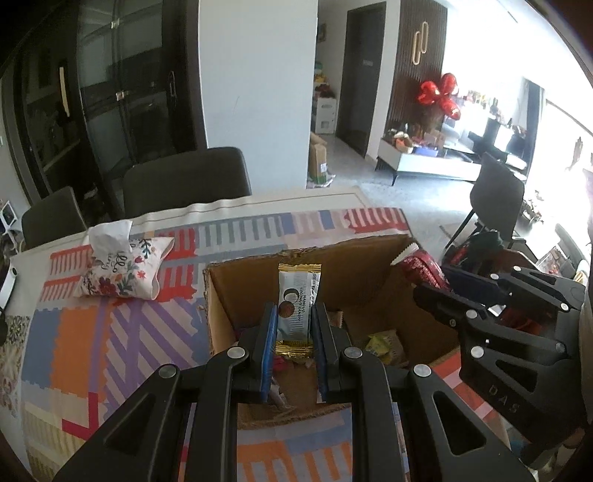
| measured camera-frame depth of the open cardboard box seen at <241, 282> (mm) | 224 |
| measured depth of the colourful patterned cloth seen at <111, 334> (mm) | 276 |
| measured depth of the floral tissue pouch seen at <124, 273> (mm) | 301 |
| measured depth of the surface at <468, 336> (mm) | 83 |
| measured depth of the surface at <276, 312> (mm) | 109 |
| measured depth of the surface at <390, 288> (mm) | 297 |
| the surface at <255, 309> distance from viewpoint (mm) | 270 |
